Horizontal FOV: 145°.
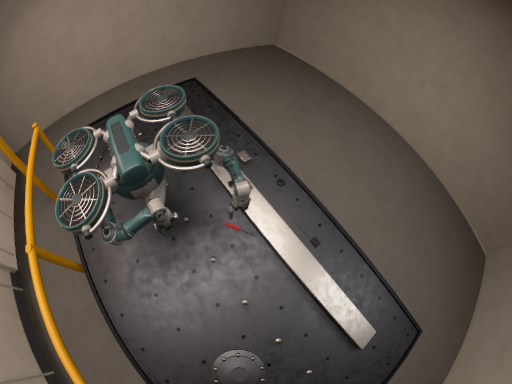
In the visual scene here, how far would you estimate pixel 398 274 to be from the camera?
78.75 inches

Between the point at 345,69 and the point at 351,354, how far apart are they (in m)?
5.052

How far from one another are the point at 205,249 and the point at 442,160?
15.247ft

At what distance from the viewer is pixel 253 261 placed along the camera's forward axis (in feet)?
3.624

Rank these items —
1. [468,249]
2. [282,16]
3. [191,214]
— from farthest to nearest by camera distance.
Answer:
[282,16] > [468,249] > [191,214]

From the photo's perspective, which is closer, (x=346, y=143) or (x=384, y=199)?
(x=384, y=199)

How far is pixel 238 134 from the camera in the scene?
1.563 m

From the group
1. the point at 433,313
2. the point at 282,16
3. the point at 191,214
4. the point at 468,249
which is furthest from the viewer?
the point at 282,16

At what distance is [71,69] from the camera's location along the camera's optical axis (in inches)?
81.78

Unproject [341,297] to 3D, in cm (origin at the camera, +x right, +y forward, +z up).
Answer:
(49.7, 99.3, -61.3)

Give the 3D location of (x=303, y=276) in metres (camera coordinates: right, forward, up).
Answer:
(0.264, 1.037, -0.470)

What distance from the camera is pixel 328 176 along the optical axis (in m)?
2.576

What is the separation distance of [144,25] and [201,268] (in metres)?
4.224

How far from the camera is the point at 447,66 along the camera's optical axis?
1.907 meters

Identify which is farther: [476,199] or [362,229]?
[476,199]

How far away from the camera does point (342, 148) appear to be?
2896mm

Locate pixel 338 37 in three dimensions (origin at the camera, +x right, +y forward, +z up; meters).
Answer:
(1.871, 3.377, 3.504)

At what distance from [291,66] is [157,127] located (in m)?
3.928

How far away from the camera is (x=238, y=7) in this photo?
10.642 ft

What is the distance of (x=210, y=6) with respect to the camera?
2899 millimetres

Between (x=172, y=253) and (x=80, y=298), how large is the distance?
165.5cm

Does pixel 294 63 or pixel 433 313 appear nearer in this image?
pixel 433 313

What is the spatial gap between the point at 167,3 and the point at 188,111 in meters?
3.163
